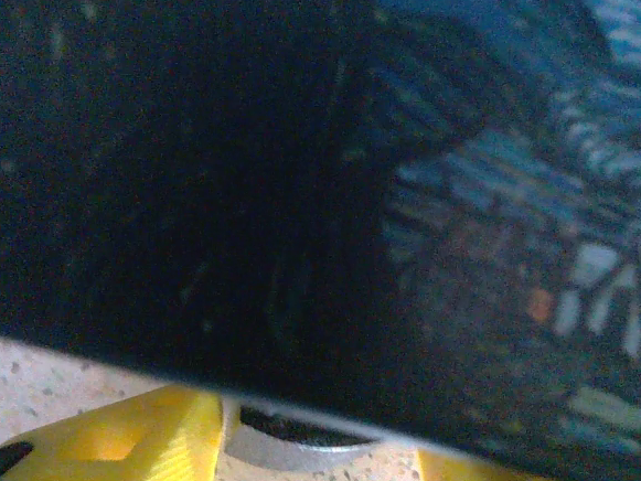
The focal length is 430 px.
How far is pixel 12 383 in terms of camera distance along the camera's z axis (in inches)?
3.56

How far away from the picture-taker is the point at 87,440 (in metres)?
0.065

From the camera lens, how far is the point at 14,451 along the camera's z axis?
2.36 inches

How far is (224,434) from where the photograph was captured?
91mm

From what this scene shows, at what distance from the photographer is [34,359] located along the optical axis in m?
0.091

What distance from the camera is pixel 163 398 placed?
0.254 feet

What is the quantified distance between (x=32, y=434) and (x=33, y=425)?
33 millimetres

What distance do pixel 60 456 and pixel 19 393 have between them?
0.043 m

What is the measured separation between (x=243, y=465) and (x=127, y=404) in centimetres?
4.0

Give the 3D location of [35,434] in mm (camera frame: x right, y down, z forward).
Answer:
(-44, 30, 65)

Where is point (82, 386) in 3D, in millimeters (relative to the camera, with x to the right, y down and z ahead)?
(-53, 33, 94)

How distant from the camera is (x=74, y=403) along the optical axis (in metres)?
0.093

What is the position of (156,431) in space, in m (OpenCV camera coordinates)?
(-0.026, 0.030, 0.067)

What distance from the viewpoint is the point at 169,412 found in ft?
0.239

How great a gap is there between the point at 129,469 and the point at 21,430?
5.4 cm

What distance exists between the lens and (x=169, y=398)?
7.8cm
